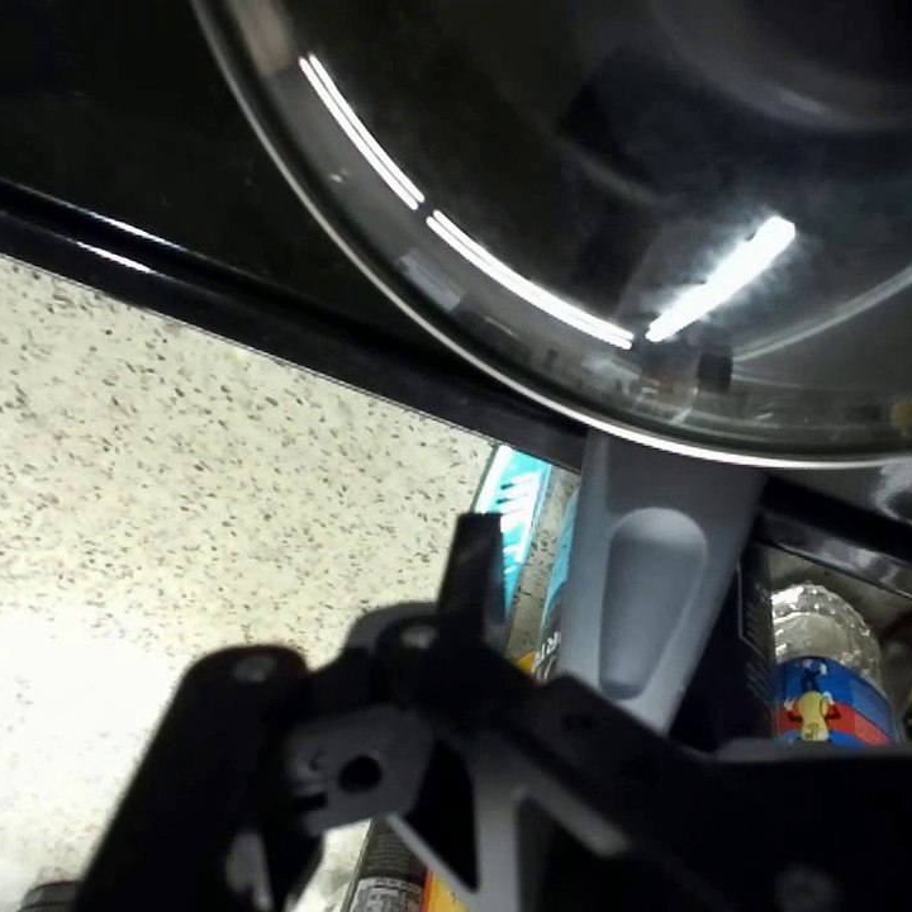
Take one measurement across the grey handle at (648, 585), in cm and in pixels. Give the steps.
Actual span: about 3.5 cm
Opposite edges: (570, 568), (720, 602)
Apparent span = sqrt((720 - 570)^2 + (602 - 568)^2) = 154 px
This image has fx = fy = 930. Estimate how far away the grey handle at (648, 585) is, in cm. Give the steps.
Depth = focal length * actual span / apparent span = 930 * 3.5 / 154 = 21.1 cm
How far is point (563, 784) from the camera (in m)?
0.084
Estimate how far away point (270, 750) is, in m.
0.095
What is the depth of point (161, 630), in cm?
46.4
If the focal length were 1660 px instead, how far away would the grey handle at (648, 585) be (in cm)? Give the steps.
Depth = focal length * actual span / apparent span = 1660 * 3.5 / 154 = 37.7 cm
